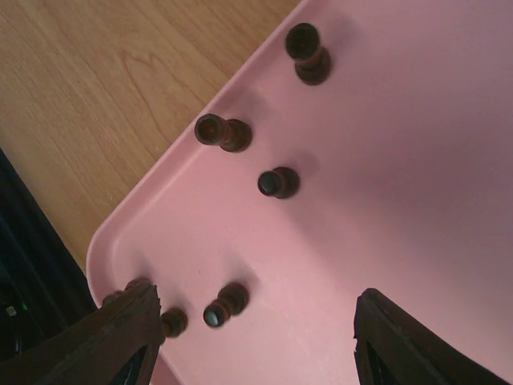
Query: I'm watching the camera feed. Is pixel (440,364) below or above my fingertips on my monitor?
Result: below
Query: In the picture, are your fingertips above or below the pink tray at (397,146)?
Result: below
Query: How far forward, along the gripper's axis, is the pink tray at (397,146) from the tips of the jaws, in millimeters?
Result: 60
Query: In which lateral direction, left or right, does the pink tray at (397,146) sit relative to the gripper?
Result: right
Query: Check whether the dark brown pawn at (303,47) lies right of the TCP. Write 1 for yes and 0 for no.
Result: 1
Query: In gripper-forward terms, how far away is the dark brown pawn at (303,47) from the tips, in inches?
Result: 2.3
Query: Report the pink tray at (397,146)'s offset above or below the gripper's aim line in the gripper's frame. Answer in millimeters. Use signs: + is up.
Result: 31
